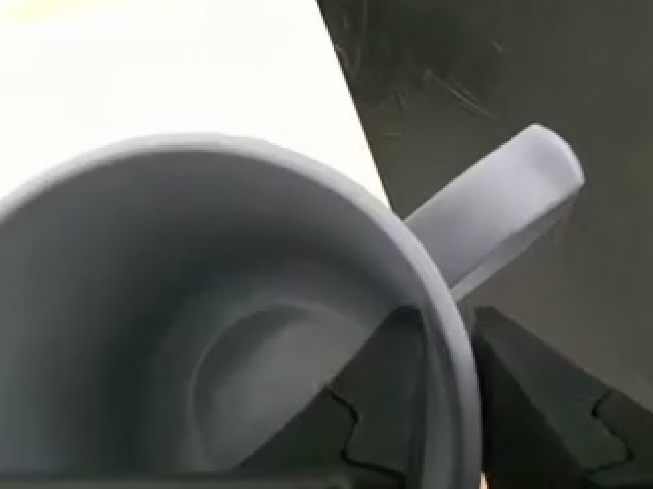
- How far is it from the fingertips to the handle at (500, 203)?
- approx. 2.5 cm
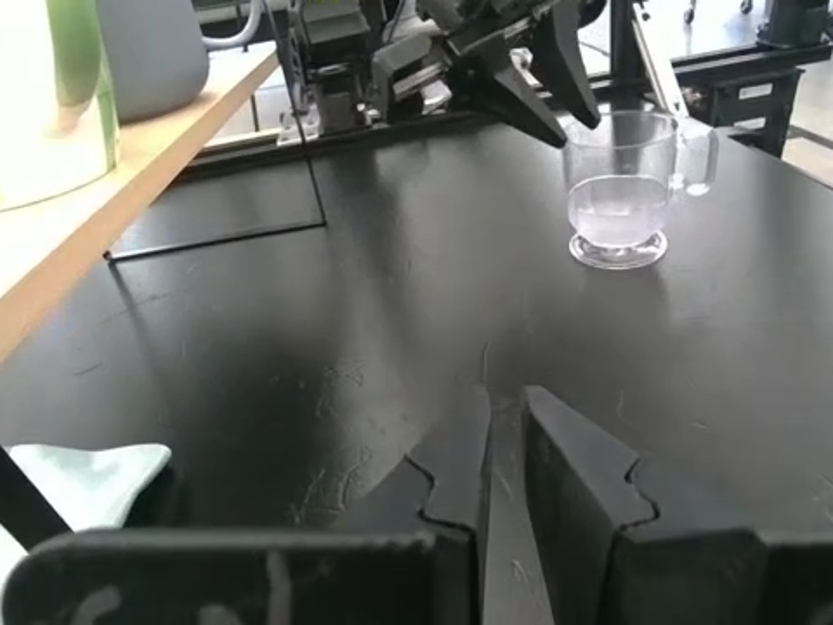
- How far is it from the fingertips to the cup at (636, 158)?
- approx. 26.7 cm
